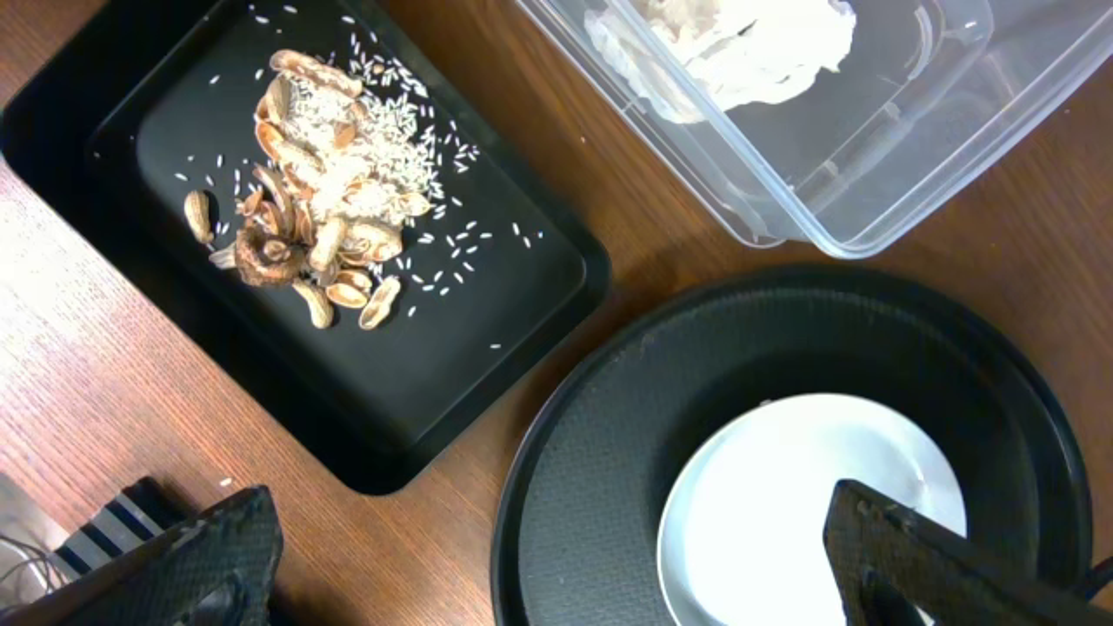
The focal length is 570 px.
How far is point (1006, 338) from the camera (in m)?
0.33
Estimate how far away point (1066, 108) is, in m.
0.34
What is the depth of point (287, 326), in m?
0.33
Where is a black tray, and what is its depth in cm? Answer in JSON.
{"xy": [376, 393], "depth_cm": 33.5}
